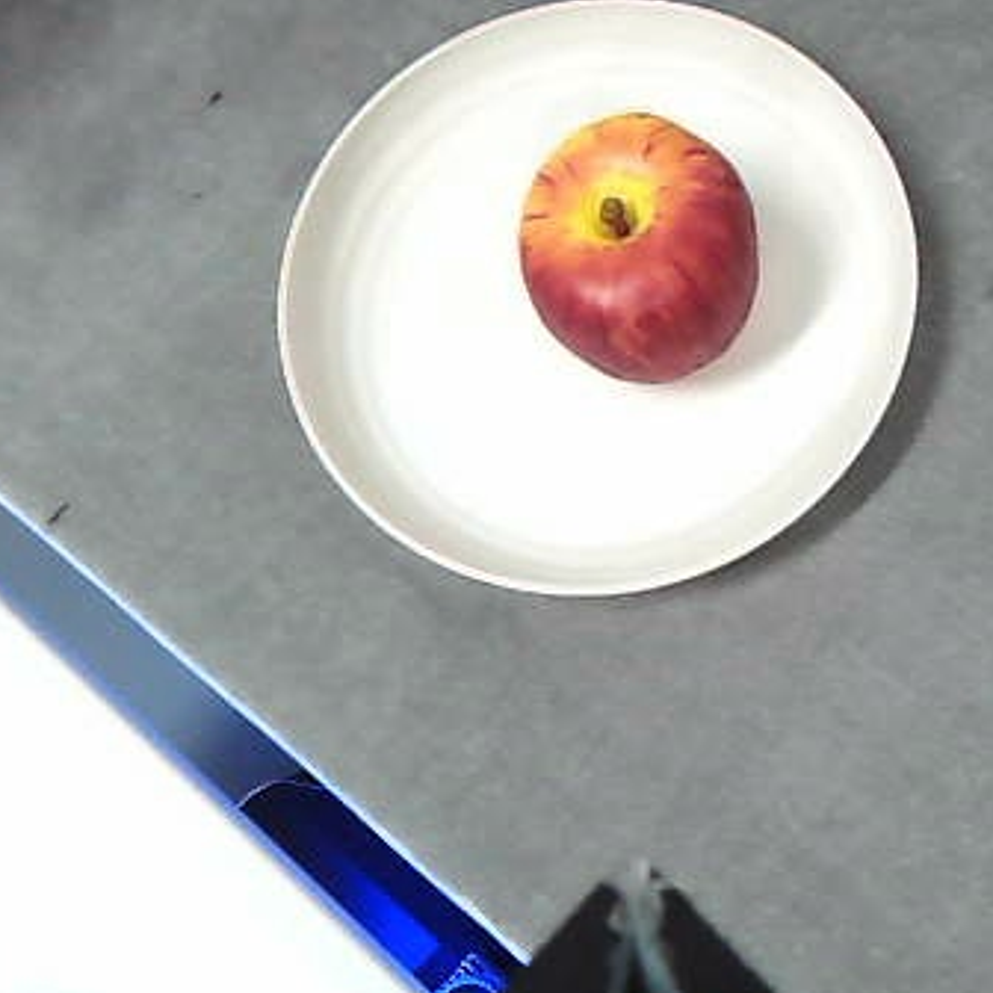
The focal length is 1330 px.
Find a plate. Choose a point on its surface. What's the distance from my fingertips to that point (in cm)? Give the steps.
Where the fingertips would meet: at (649, 911), depth: about 13.4 cm
Plate: at (524, 468), depth: about 42.5 cm
Forward = object depth - fingertip depth = 42.5 - 13.4 = 29.1 cm
Right of the fingertips: about -4.0 cm
Down from the fingertips: about -8.6 cm
Straight-line distance = sqrt(forward^2 + right^2 + down^2) = sqrt(29.1^2 + (-4.0)^2 + (-8.6)^2) = 30.6 cm
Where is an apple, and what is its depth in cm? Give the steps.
Pixel: (636, 214)
Edges: (639, 113), (639, 379)
Apparent size = 379 - 113 = 266 px
Actual size: about 7.4 cm
Depth = focal length * actual size / apparent size = 1330 * 7.4 / 266 = 37.0 cm
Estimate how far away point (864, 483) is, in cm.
41.9
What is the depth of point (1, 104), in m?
0.479
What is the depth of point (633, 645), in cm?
41.5
